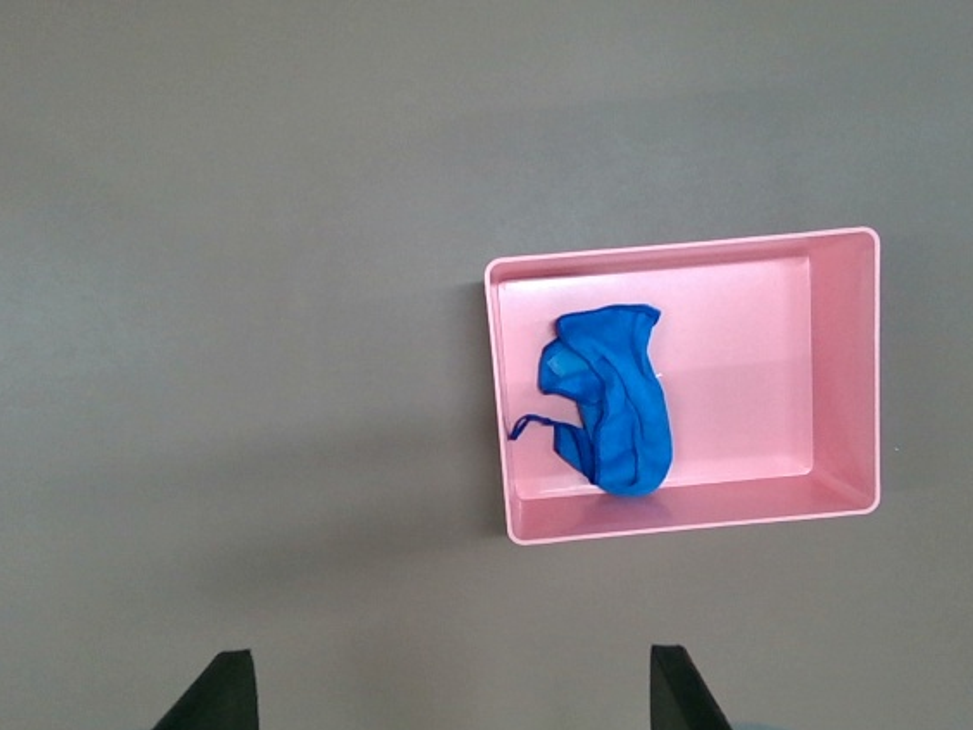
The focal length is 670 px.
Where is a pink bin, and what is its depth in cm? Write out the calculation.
Position in the image: (766, 335)
Edges: (497, 402), (877, 370)
Span in the image = √((877 − 497)² + (402 − 370)²) = 381 px
True span ≈ 33.9 cm
Depth = focal length × true span ÷ span in the image = 670 × 33.9 ÷ 381 = 59.6 cm
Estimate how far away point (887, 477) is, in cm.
66.7
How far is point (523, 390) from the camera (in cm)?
65.5
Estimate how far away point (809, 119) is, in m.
0.61
